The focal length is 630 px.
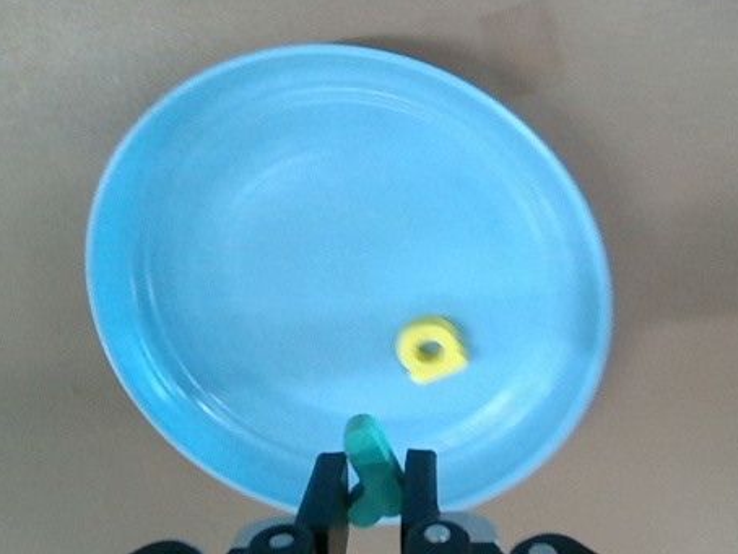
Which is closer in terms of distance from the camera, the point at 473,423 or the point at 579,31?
the point at 579,31

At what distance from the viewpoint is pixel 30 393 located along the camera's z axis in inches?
12.37

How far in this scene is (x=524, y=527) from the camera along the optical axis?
293 millimetres

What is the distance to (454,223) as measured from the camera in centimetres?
23.4

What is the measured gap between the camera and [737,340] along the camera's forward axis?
237 mm

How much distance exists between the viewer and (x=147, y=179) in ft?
0.78

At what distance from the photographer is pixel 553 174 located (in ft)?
0.67

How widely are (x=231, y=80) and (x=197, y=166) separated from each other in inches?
1.60

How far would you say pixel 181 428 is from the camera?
276mm

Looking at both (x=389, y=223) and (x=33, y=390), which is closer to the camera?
(x=389, y=223)

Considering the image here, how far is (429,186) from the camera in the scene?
230mm

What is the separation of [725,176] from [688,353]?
0.07 metres

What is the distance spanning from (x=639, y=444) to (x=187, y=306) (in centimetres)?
19.9

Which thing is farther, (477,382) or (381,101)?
(477,382)

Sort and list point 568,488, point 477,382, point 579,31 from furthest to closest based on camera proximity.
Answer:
point 568,488 → point 477,382 → point 579,31

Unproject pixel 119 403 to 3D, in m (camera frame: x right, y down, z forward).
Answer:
(-0.117, 0.059, 0.307)

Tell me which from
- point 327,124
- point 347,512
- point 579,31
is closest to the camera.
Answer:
point 347,512

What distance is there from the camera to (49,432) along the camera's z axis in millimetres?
322

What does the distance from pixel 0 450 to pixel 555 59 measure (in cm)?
32.1

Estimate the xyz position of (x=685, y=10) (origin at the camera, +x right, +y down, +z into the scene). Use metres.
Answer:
(0.104, -0.088, 0.195)

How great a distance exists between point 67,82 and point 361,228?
126 mm

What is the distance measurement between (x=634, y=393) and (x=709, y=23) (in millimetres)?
145

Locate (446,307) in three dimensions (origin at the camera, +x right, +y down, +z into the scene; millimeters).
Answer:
(31, 12, 249)
